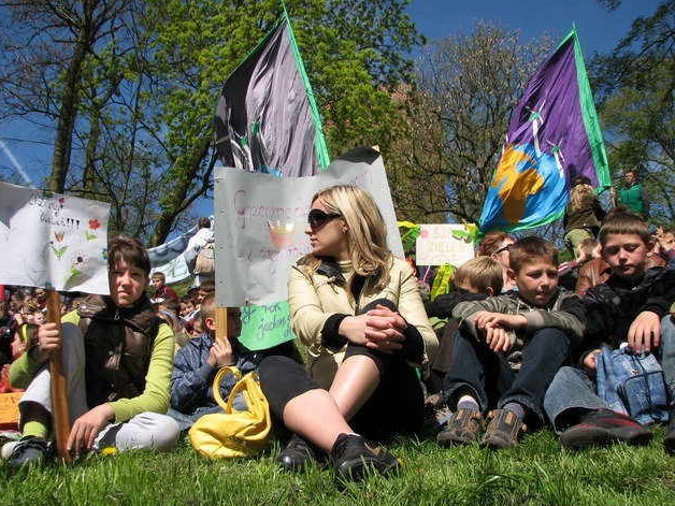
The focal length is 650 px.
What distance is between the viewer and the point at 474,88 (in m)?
24.7

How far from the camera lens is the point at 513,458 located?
245cm

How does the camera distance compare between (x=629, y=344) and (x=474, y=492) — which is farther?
(x=629, y=344)

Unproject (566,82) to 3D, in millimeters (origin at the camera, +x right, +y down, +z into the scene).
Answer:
(2525, -1881, 7104)

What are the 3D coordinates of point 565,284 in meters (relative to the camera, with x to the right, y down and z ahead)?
(1.93, 0.26, 5.46)

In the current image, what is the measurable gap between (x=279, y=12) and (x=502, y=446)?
17290 mm

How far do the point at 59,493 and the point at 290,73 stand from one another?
3.93 metres

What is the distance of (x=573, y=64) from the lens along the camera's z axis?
7.13m

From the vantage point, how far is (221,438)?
9.24ft

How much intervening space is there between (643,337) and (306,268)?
1.66m

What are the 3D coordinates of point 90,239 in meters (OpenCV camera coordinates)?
(-1.13, -0.06, 2.97)

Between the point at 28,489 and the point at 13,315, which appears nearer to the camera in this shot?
the point at 28,489

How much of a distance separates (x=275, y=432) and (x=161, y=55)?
18.8 meters

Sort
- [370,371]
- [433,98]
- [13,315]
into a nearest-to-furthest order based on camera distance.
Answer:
[370,371], [13,315], [433,98]

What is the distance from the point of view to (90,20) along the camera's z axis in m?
15.7

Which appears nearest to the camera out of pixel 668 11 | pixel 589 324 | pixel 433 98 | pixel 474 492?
pixel 474 492

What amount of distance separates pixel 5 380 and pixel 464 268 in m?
4.04

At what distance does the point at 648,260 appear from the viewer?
3.83 m

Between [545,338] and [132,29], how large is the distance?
55.5ft

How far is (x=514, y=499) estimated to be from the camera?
1.86m

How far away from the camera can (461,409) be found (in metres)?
2.93

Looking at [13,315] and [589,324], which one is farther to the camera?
[13,315]

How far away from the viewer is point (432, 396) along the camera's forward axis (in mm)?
4154
